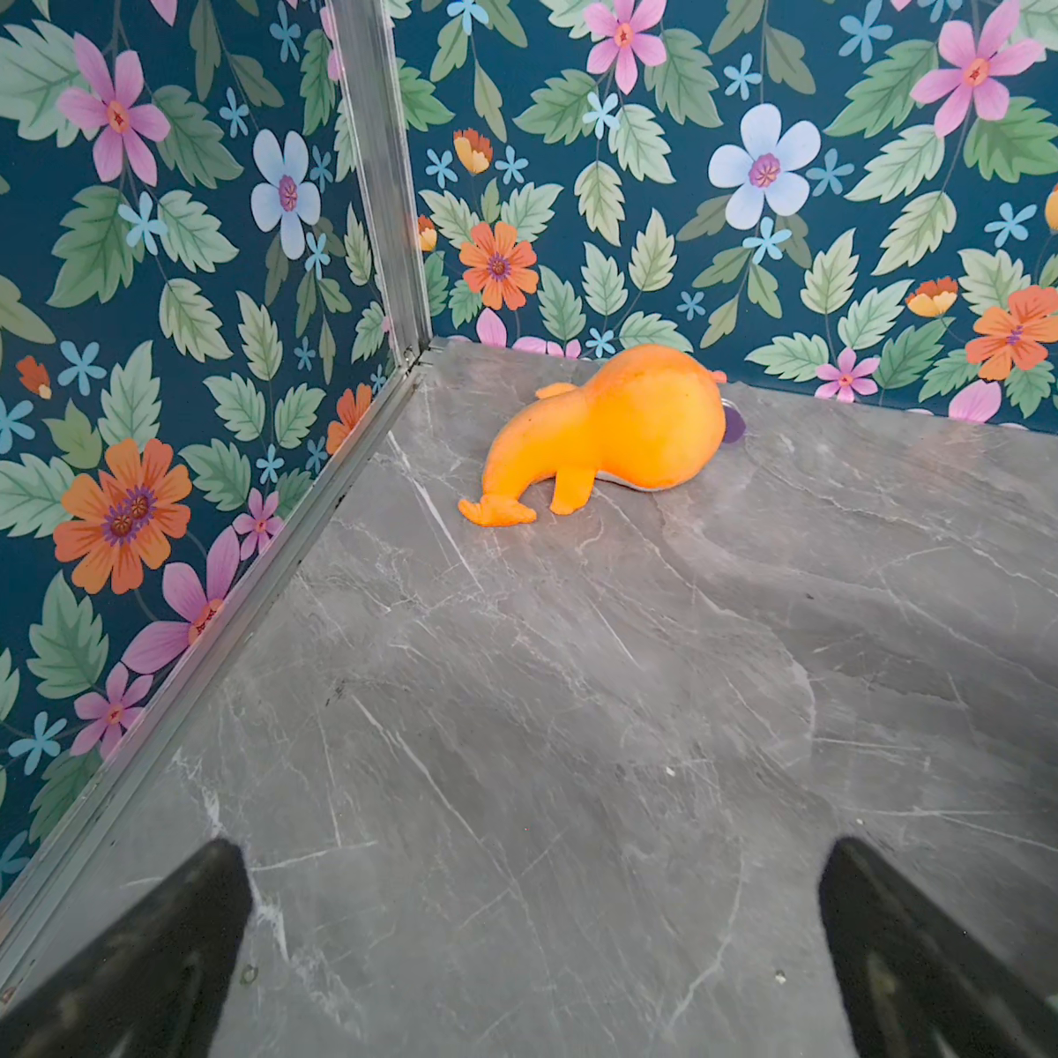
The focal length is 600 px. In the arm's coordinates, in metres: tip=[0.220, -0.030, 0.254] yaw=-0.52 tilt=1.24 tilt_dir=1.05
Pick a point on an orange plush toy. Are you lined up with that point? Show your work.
Orange plush toy: at (635, 428)
Spot straight below the gripper: (539, 1049)
Gap right in the picture: about 0.069 m
Gap up in the picture: about 0.338 m
Picture right, in the arm's axes = (cos(yaw), sin(yaw)) = (cos(-0.52), sin(-0.52)) = (0.868, -0.497)
Picture up, in the arm's axes = (-sin(yaw), cos(yaw)) = (0.497, 0.868)
Move = gap right * picture right + gap up * picture up = 0.069 * (0.868, -0.497) + 0.338 * (0.497, 0.868) = (0.228, 0.259) m
Goal = tip + move = (0.220, -0.030) + (0.228, 0.259) = (0.448, 0.229) m
Length of the move = sqrt(0.228^2 + 0.259^2) = 0.345 m
Lined up (within 0.02 m)? 0.345 >= 0.02, so no
